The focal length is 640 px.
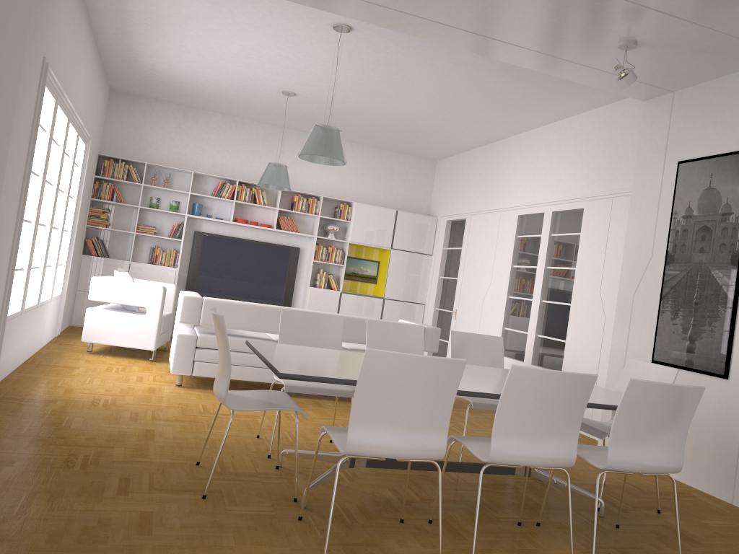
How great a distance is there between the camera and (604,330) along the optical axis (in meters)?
6.45

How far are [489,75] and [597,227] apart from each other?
197 centimetres

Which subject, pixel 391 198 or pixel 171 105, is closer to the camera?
pixel 171 105

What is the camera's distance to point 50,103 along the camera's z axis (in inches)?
218

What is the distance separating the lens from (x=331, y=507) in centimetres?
273

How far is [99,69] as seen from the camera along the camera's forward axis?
26.1 feet

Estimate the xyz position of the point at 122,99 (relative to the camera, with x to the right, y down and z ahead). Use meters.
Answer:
(-3.69, -2.45, 9.56)

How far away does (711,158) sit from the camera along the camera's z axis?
528 cm

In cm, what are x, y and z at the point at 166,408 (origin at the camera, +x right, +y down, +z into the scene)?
(-159, 113, 500)

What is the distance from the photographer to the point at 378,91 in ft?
25.2

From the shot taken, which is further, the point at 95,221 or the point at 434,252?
the point at 434,252

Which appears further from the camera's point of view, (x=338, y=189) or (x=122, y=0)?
(x=338, y=189)

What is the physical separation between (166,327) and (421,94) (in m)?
4.06

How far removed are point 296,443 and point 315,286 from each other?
6937mm

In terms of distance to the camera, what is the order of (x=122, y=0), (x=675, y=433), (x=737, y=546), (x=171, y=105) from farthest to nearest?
(x=171, y=105) > (x=122, y=0) > (x=737, y=546) > (x=675, y=433)

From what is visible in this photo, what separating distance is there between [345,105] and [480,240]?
2712 millimetres

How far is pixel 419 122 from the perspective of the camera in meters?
8.83

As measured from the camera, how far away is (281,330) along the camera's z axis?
457 centimetres

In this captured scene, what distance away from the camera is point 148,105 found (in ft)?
31.8

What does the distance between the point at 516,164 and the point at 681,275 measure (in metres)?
3.58

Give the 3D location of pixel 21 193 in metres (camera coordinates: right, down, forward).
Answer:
(-2.60, -0.52, 4.77)

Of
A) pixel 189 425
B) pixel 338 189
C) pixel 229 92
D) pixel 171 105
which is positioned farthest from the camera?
pixel 338 189

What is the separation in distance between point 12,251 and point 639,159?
5472 mm
